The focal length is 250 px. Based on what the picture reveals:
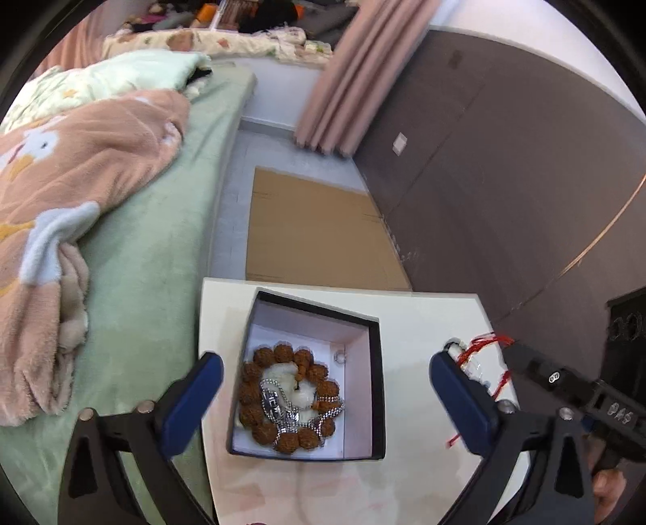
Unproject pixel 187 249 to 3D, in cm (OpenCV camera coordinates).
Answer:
(-15.1, -3.5, 24.4)

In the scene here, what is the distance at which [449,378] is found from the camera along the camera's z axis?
0.275 ft

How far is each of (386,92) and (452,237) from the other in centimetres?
102.7

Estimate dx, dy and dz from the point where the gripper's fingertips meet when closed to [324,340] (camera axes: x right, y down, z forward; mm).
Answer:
(0, 23, 105)

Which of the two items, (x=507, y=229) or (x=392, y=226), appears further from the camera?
(x=392, y=226)

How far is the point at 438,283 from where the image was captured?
905 millimetres

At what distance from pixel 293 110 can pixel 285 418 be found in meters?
1.65

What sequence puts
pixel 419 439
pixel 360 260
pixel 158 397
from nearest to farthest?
pixel 158 397, pixel 419 439, pixel 360 260

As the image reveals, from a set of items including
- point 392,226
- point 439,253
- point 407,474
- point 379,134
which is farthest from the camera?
point 379,134

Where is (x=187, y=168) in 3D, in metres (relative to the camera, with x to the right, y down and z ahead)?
(-0.214, -0.175, 0.314)

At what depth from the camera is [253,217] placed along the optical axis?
3.061 feet

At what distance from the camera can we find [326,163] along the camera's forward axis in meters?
1.45

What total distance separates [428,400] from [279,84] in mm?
1633

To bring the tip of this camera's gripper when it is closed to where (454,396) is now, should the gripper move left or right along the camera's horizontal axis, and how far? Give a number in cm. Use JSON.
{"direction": "right", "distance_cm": 5.0}

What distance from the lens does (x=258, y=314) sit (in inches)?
7.88

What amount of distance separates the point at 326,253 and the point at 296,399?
81.6 centimetres

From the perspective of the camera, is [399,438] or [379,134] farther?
[379,134]

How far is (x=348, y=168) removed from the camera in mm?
1527

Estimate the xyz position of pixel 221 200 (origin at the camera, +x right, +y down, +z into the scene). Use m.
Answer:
(-0.421, -0.328, 0.918)

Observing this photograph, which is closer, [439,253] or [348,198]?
[439,253]

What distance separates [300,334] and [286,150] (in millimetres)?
1442

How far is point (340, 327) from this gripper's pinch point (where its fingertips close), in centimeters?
8.4

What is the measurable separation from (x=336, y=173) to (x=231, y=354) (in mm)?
1421

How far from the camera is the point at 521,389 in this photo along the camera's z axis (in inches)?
20.37

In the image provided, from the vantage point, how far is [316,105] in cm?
115.1

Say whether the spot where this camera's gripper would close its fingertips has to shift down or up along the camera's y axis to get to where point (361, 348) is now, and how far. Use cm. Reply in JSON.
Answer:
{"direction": "down", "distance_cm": 2.5}

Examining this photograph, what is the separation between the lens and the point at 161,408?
0.06 m
